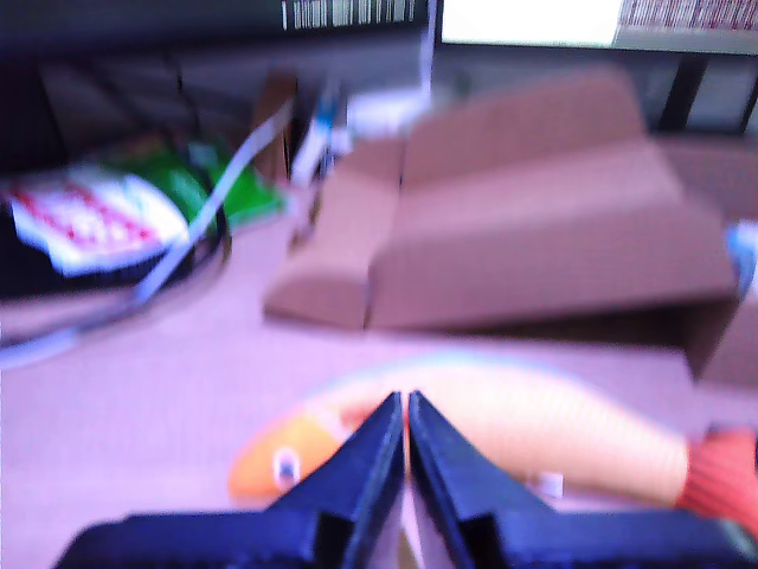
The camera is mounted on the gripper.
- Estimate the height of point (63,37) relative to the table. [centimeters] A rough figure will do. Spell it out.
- Fourteen centimetres.
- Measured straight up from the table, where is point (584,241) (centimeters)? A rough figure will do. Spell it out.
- Nine centimetres.
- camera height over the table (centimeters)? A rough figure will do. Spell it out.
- Twenty-three centimetres.
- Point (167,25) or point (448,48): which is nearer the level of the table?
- Point (448,48).
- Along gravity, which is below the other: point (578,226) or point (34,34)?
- Point (578,226).
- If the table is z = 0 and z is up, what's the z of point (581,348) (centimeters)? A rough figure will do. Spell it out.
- Zero centimetres.
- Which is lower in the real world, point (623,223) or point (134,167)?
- Point (134,167).
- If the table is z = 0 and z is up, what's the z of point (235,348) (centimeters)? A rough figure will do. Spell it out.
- Zero centimetres.
